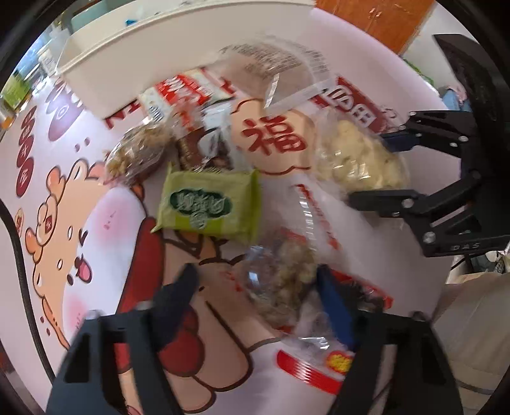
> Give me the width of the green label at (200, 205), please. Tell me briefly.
Maybe 0.022 metres.
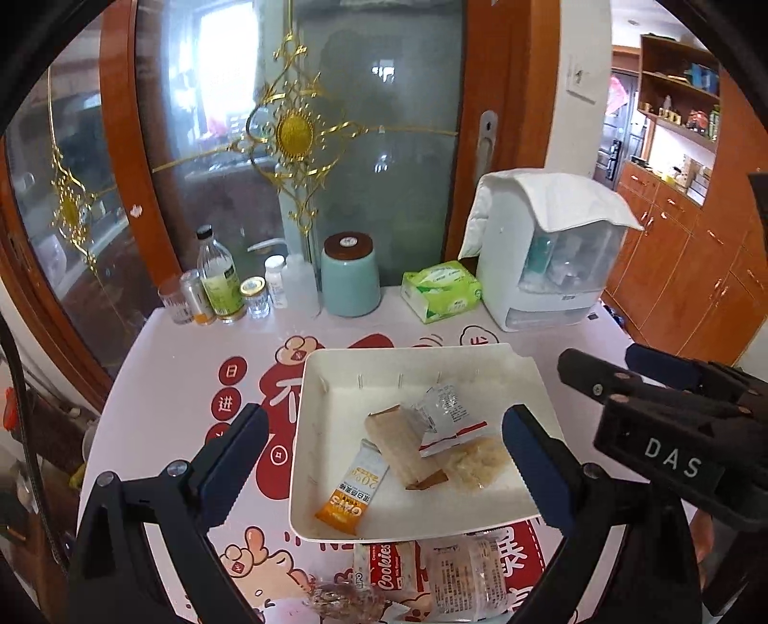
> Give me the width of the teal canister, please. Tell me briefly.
Maybe 0.100 metres.
